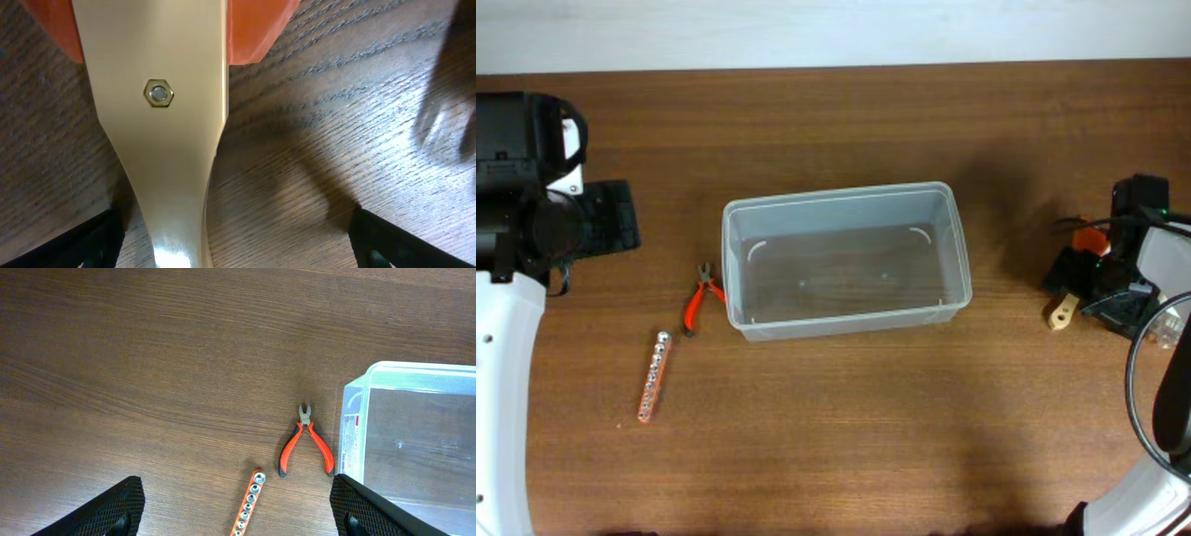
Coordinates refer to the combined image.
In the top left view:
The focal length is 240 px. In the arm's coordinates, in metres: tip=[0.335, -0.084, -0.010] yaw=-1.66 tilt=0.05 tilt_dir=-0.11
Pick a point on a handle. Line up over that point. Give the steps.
Handle: pixel (160, 111)
Where the gripper would land: (235, 217)
Gap right in the image ≈ -0.019 m
Gap up in the image ≈ 0.048 m
Image right, in the arm's axes = (cos(yaw), sin(yaw)) = (cos(-1.66), sin(-1.66)) = (-0.089, -0.996)
Image up, in the arm's axes = (-sin(yaw), cos(yaw)) = (0.996, -0.089)
Move = gap right × image right + gap up × image up = -0.019 × (-0.089, -0.996) + 0.048 × (0.996, -0.089) = (0.049, 0.015) m
Goal = tip + move = (0.335, -0.084) + (0.049, 0.015) = (0.384, -0.069) m
Distance to move = √(0.049² + 0.015²) = 0.051 m
Lined up already (within 0.02 m)? 0.051 ≥ 0.02, so no
